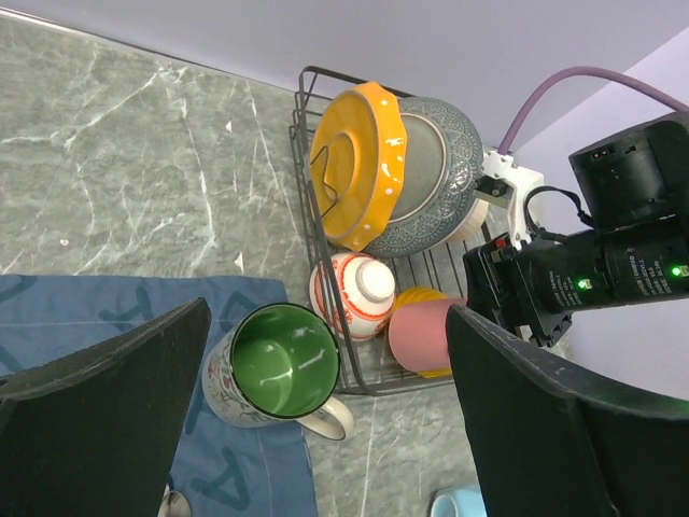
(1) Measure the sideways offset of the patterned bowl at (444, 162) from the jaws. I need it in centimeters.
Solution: 11.8 centimeters to the right
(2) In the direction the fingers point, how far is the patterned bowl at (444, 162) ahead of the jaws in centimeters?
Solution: 31.6 centimeters
